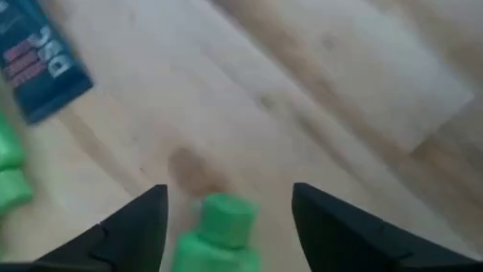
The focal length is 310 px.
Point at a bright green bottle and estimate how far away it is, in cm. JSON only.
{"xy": [215, 265], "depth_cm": 12.2}
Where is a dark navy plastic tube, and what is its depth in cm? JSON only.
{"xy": [44, 73], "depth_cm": 15.8}
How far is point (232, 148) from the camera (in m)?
0.14
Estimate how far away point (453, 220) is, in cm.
12.4
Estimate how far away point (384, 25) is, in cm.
12.7
